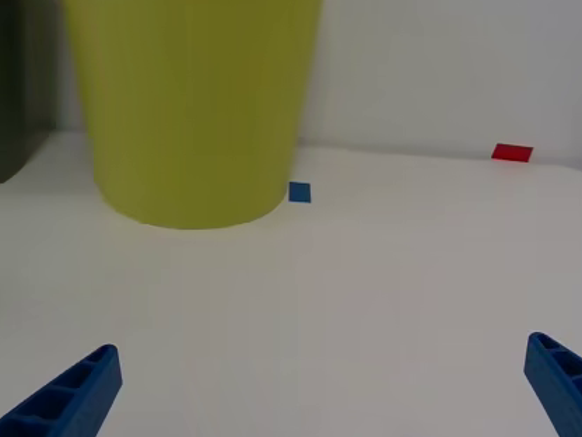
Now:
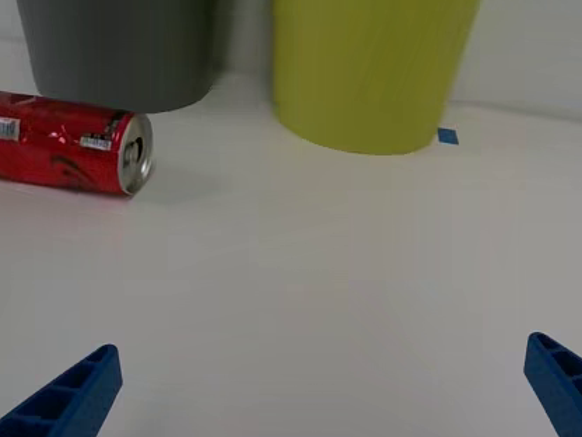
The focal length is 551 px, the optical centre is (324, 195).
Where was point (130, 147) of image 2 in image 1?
out of view
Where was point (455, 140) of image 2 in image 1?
[308, 197]
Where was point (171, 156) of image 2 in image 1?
out of view
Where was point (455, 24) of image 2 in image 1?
[284, 82]
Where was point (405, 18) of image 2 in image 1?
[221, 83]
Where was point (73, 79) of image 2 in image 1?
out of view
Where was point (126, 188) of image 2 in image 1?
out of view
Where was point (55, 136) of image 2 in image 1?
out of view
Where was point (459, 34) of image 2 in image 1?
[292, 91]
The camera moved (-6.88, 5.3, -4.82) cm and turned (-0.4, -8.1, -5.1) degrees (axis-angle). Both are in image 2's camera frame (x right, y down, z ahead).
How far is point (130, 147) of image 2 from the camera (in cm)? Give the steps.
Same point in image 1: out of view, so can't triangulate
Depth ≈ 33.9 cm
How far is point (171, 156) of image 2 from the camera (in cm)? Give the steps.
Same point in image 1: out of view, so can't triangulate
Depth ≈ 41.4 cm
